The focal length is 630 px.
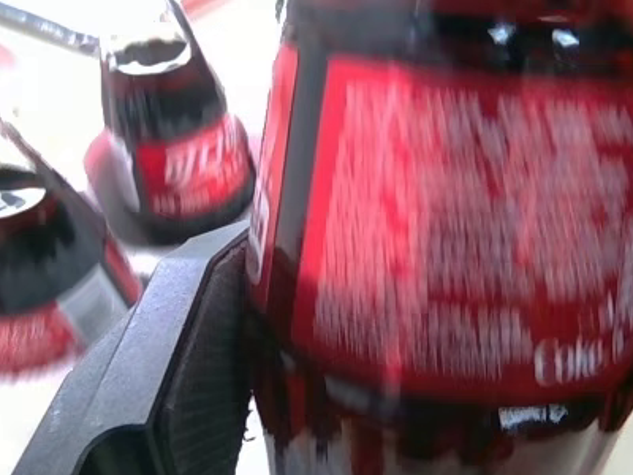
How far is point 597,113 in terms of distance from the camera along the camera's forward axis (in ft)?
0.194

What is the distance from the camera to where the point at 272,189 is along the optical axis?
0.072 m

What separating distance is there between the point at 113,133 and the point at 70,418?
0.191 metres

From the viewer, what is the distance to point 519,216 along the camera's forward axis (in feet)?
0.197

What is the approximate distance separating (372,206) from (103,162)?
203 mm

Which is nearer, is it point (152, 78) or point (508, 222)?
point (508, 222)

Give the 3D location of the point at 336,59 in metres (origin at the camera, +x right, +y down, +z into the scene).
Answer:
(0.002, -0.018, 0.063)

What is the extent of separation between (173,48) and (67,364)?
116mm

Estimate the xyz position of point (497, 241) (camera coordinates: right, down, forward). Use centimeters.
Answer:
(1.8, 0.0, 6.1)

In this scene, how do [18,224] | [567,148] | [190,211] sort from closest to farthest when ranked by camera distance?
[567,148], [18,224], [190,211]

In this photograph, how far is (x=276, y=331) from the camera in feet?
0.243

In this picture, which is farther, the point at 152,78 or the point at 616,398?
the point at 152,78

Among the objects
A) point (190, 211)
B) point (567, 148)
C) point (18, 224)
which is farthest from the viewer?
point (190, 211)

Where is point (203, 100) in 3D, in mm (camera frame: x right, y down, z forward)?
(-44, -53, 244)

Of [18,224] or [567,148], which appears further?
[18,224]

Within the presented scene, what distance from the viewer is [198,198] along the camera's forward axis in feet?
0.830

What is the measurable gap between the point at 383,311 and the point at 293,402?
0.018 meters

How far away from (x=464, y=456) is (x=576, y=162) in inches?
1.33

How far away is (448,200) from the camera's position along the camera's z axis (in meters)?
0.060

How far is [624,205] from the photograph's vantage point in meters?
0.063

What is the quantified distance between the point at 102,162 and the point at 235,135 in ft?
0.170

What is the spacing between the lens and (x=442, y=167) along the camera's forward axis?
0.060 meters

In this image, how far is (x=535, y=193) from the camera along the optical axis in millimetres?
60
